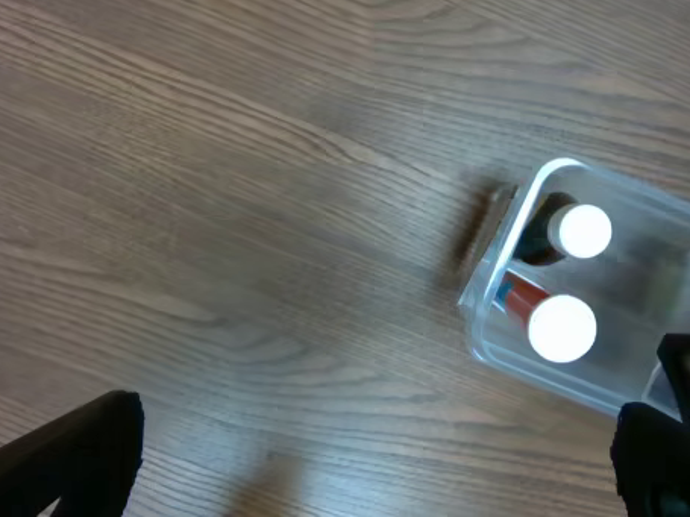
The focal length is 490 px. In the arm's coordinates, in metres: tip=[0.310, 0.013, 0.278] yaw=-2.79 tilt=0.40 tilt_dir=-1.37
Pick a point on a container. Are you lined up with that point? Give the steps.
Container: pixel (689, 275)
Where the gripper would land: (352, 265)
Gap right in the image ~ 0.272 m
Gap up in the image ~ -0.007 m
Image right, in the arm's axes = (cos(yaw), sin(yaw)) = (cos(-2.79), sin(-2.79)) = (-0.939, -0.344)
Image up, in the arm's axes = (-sin(yaw), cos(yaw)) = (0.344, -0.939)
Move = gap right * image right + gap up * image up = 0.272 * (-0.939, -0.344) + (-0.007) * (0.344, -0.939) = (-0.258, -0.087) m
New position = tip + move = (0.310, 0.013) + (-0.258, -0.087) = (0.052, -0.074) m
Length of the move = sqrt((-0.258)**2 + (-0.087)**2) = 0.272 m
Lined up (within 0.02 m)? 0.272 >= 0.02, so no
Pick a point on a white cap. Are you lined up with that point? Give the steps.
White cap: pixel (561, 317)
Where the gripper would land: (352, 265)
Gap right in the image ~ 0.103 m
Gap up in the image ~ -0.011 m
Image right, in the arm's axes = (cos(yaw), sin(yaw)) = (cos(-2.79), sin(-2.79)) = (-0.939, -0.344)
Image up, in the arm's axes = (-sin(yaw), cos(yaw)) = (0.344, -0.939)
Move = gap right * image right + gap up * image up = 0.103 * (-0.939, -0.344) + (-0.011) * (0.344, -0.939) = (-0.101, -0.025) m
New position = tip + move = (0.310, 0.013) + (-0.101, -0.025) = (0.209, -0.012) m
Length of the move = sqrt((-0.101)**2 + (-0.025)**2) = 0.104 m
Lined up (within 0.02 m)? 0.104 >= 0.02, so no
